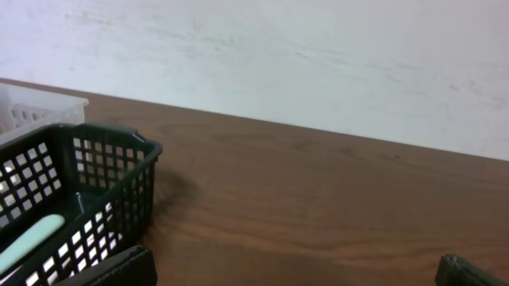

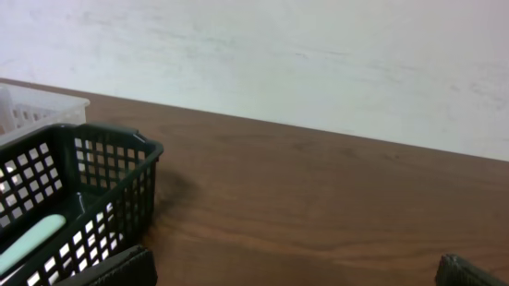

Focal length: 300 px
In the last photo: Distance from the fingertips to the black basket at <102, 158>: 33.6 cm.
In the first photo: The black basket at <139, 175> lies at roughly 27.1 cm from the camera.
